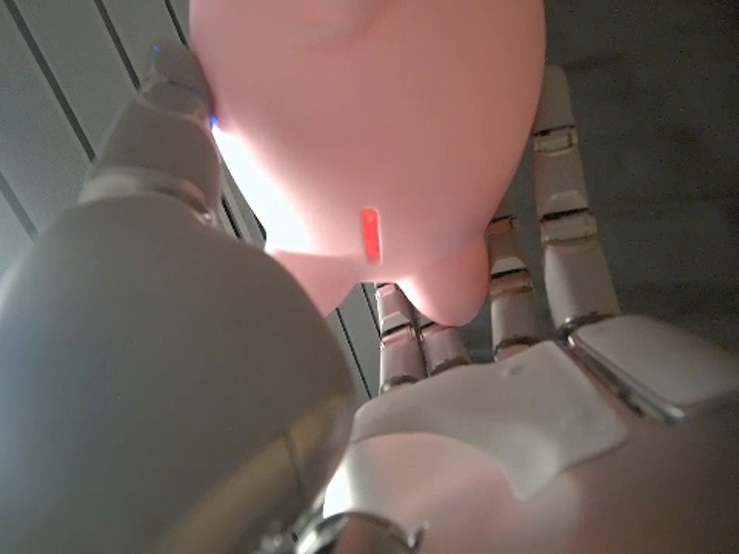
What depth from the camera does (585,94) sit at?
48.6 centimetres

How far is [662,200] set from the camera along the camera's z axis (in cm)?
45.7

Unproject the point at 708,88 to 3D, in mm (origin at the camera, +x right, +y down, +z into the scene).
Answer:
(420, -215, 392)

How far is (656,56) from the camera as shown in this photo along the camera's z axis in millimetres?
417

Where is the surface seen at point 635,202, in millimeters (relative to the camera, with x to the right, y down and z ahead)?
(400, -103, 482)

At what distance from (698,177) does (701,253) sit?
0.10 meters

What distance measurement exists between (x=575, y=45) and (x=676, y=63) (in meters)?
0.13

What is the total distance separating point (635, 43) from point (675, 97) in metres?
0.08

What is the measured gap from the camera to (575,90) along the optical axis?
495mm

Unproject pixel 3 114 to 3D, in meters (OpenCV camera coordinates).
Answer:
(-0.529, -0.217, 0.559)

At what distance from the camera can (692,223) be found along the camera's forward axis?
0.44 m

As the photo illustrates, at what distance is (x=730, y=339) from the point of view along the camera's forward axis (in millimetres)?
450

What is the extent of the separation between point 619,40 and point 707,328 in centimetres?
40.2

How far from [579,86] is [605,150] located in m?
0.10

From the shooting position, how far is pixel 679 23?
15.50 inches

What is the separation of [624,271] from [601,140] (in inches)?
7.64

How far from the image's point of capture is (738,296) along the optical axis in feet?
1.40

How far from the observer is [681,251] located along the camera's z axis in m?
0.46
